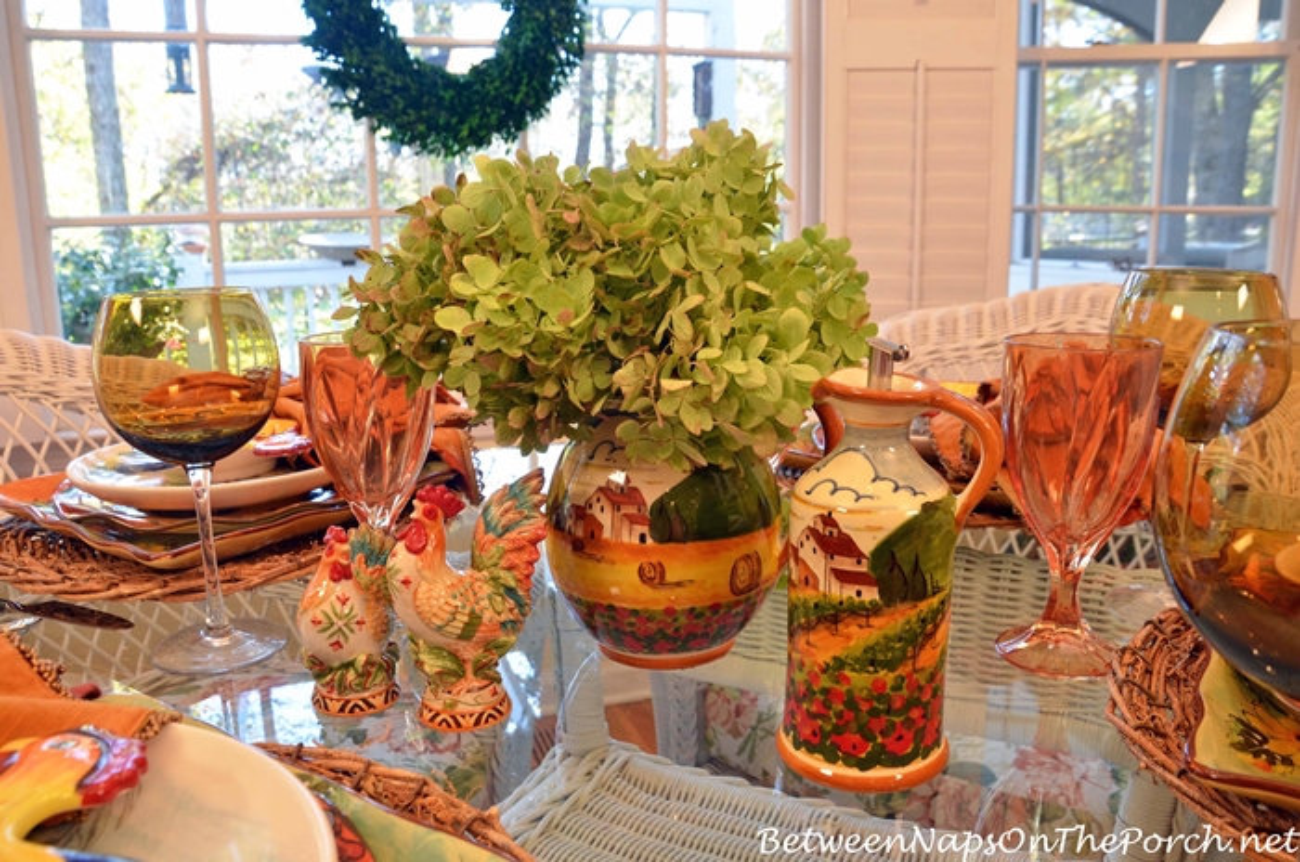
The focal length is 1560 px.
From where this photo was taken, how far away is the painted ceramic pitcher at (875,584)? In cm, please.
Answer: 72.0 centimeters, roughly.
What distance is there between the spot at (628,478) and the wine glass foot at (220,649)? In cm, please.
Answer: My estimate is 28.5 centimeters.
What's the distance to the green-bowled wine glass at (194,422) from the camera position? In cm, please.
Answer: Depth: 87.2 centimeters.
